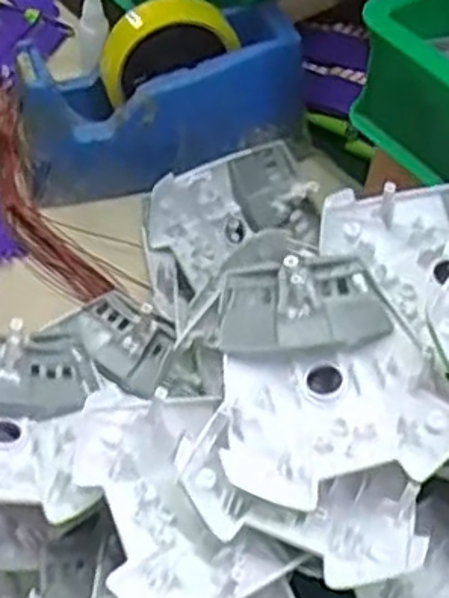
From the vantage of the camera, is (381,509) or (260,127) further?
(260,127)

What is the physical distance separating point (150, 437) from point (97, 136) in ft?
0.799

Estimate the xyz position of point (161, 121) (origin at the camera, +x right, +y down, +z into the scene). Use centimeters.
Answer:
(-4.2, -11.8, 55.5)

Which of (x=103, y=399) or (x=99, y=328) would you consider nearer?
(x=103, y=399)

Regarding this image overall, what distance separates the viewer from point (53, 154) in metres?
0.546

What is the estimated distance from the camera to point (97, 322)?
1.642 feet

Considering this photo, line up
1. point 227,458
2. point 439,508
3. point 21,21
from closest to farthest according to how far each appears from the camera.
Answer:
point 227,458, point 439,508, point 21,21

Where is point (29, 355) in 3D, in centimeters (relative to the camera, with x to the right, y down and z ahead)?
(-10.1, 2.9, 43.9)

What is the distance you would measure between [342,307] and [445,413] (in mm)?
69

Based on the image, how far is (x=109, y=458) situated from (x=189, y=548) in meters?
0.051

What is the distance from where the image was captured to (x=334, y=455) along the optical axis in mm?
352

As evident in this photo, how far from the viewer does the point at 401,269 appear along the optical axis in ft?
1.361

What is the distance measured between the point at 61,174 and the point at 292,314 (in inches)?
9.21

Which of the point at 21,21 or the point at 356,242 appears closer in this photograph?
the point at 356,242

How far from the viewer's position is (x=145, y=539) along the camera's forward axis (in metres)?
0.348

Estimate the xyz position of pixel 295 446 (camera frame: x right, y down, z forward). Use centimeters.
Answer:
(3.0, 6.1, 35.5)

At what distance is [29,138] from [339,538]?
33.5cm

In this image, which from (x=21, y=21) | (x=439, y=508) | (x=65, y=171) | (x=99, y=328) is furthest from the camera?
(x=21, y=21)

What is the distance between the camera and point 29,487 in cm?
37.4

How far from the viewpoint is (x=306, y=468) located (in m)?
0.348

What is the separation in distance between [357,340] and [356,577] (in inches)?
3.98

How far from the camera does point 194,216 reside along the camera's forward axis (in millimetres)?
493

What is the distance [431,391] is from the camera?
14.12 inches
